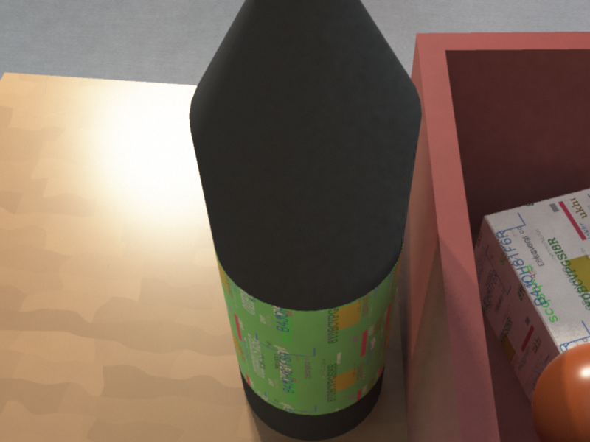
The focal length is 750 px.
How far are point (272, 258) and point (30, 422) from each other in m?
0.250

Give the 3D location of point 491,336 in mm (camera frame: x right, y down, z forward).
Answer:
(125, 74, 480)

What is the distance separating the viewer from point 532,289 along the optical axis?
0.419 meters

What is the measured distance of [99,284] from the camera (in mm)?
516

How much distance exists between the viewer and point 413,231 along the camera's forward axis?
417mm

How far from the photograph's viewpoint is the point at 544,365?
0.419 meters

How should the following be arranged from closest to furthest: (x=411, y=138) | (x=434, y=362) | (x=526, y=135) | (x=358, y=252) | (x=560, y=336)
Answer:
(x=411, y=138) < (x=358, y=252) < (x=434, y=362) < (x=560, y=336) < (x=526, y=135)

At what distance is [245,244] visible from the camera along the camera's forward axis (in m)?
0.294

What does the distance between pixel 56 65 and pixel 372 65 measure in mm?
1869

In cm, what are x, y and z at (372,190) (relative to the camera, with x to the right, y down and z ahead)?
(2.8, -1.1, 26.6)

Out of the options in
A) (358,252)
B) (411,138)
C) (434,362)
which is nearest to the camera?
(411,138)

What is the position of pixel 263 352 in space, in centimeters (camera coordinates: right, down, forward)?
(-1.5, 6.4, 36.7)

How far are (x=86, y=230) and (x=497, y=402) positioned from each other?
0.305 metres

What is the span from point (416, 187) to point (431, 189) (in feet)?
0.192

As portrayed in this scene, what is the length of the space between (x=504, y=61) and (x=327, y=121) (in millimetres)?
190

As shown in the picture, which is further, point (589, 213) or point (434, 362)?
point (589, 213)

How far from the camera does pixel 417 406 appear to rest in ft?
1.301

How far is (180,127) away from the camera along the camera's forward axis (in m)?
0.602

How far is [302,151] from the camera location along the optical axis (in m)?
0.251

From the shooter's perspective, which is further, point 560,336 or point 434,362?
point 560,336

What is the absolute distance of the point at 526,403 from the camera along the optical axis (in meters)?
0.453

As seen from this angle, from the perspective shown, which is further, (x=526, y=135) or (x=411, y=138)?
(x=526, y=135)

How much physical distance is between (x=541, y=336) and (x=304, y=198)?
21.6cm
